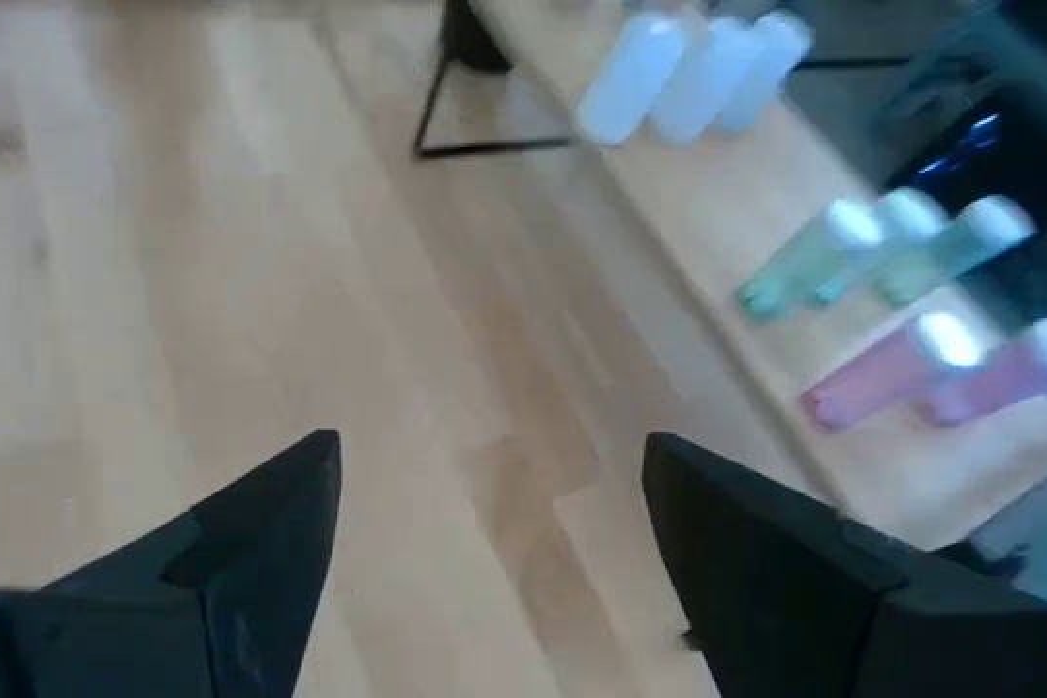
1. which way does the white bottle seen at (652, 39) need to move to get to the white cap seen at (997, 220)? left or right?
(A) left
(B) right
B
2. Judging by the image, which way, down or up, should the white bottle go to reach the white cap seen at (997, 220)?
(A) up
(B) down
B
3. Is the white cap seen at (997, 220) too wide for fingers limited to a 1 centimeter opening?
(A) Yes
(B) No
A
